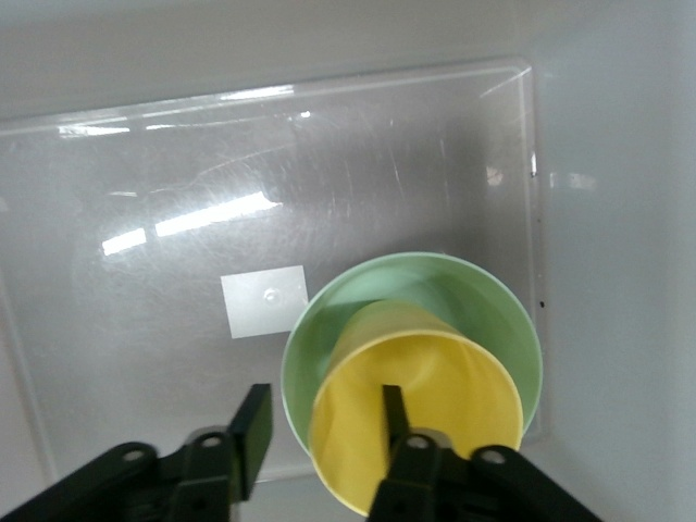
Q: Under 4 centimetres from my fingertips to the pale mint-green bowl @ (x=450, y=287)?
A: nope
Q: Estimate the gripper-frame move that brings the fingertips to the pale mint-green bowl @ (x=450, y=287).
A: right 6.4 centimetres, up 4.4 centimetres, forward 6.9 centimetres
